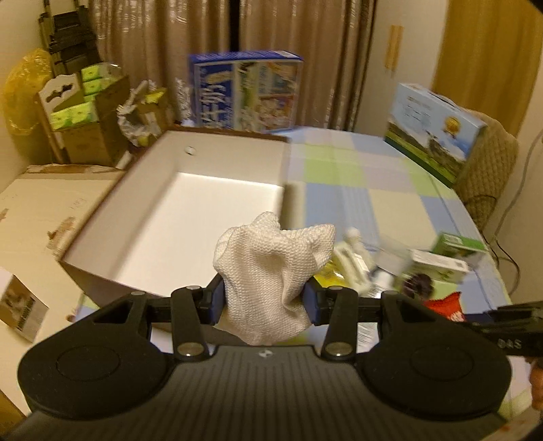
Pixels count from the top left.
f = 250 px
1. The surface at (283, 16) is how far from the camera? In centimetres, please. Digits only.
112.4
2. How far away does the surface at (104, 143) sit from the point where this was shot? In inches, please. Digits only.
38.1
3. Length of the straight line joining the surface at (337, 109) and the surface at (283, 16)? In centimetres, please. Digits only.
67.6
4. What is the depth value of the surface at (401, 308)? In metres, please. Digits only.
0.082
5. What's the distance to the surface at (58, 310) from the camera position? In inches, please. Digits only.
20.2
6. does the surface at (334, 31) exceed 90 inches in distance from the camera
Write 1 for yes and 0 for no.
0
